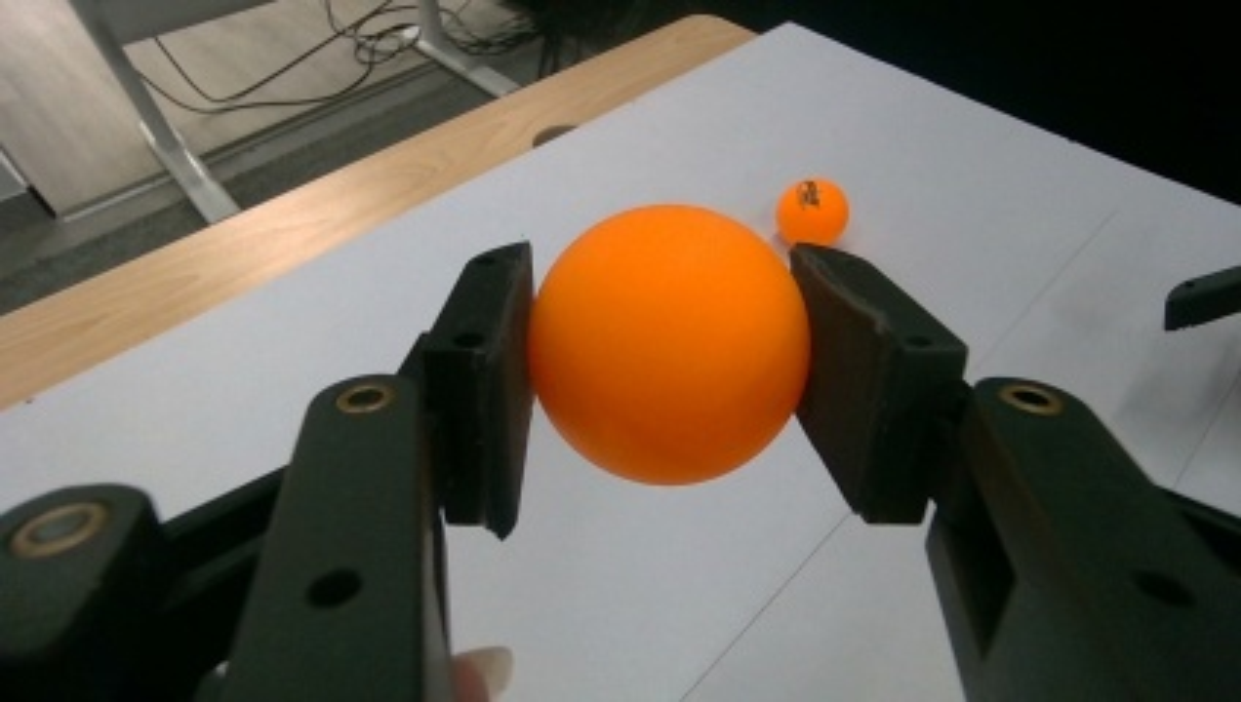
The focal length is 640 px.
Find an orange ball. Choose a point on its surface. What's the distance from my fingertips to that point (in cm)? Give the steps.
Where the fingertips would meet: at (647, 323), depth ≈ 10.8 cm
Orange ball: at (668, 329), depth ≈ 8.9 cm
Ahead = object depth - fingertip depth = 8.9 - 10.8 = -1.9 cm
Right of the fingertips ≈ 0.2 cm
Down from the fingertips ≈ 0.2 cm
Total distance = sqrt(ahead^2 + right^2 + down^2) = sqrt((-1.9)^2 + 0.2^2 + 0.2^2) = 1.9 cm
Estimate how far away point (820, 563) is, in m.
0.255
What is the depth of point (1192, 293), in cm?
27.6
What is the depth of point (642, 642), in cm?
23.5
